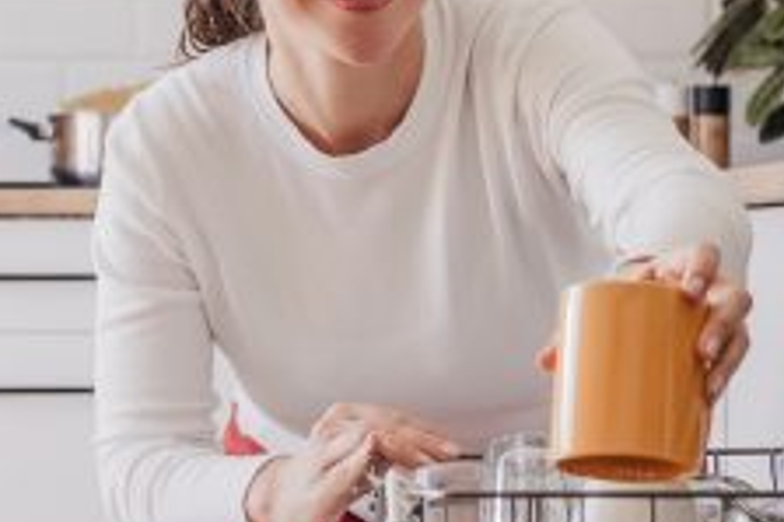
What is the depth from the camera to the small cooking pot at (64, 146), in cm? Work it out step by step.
Edge pixels: (9, 125), (109, 125)
Real size across the line of sight ≈ 14.0 cm
Apparent size = 109 − 9 = 100 px
Focal length ≈ 2970 px
Distance from the camera = focal length × real size ÷ apparent size = 2970 × 14.0 ÷ 100 = 415.8 cm
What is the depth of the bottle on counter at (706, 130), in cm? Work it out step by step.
Edge pixels: (717, 82), (717, 166)
Real size across the line of sight ≈ 11.3 cm
Apparent size = 166 − 82 = 84 px
Distance from the camera = focal length × real size ÷ apparent size = 2970 × 11.3 ÷ 84 = 399.5 cm
